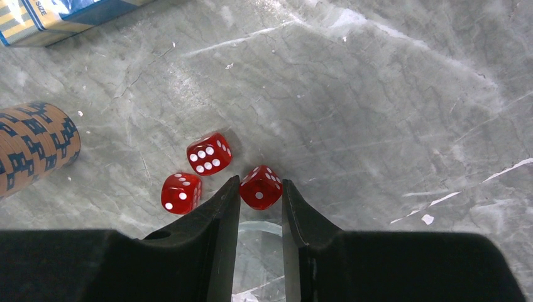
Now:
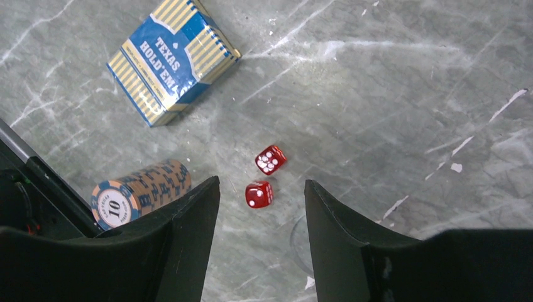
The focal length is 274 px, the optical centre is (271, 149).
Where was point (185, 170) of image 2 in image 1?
[71, 128]
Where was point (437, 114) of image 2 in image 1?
[435, 157]
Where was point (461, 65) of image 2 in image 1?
[489, 108]
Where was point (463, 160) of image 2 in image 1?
[437, 214]
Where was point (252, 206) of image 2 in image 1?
[168, 210]
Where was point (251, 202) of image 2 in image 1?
[168, 205]
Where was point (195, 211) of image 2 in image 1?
on the gripper
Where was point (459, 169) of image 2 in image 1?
[429, 221]
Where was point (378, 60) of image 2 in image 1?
[400, 63]
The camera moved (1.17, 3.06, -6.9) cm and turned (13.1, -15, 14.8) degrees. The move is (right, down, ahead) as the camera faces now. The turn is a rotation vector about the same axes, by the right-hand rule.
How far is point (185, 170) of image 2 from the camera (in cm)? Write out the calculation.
In image 1: (71, 128)
Lens distortion: small
Without the rotation = (71, 128) rotated by (-13.1, 15, -14.8) degrees = (170, 227)
Parallax in y = 227 - 170 = 57 px
Pixels from centre = 227 - 149 = 78 px
Depth = (focal length * move down - pixels from centre * move ahead) / parallax = (274 * 3.06 - 78 * (-6.9)) / 57 = (838.44 - (-538.2)) / 57 = 1376.64 / 57 = 24.2 cm
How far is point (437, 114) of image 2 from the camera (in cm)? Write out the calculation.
In image 1: (435, 157)
Lens distortion: small
Without the rotation = (435, 157) rotated by (-13.1, 15, -14.8) degrees = (562, 166)
Parallax in x = 562 - 437 = 125 px
Pixels from centre = 562 - 271 = 291 px
Depth = (focal length * move right - pixels from centre * move ahead) / parallax = (274 * 1.17 - 291 * (-6.9)) / 125 = (320.58 - (-2007.9)) / 125 = 2328.48 / 125 = 18.6 cm
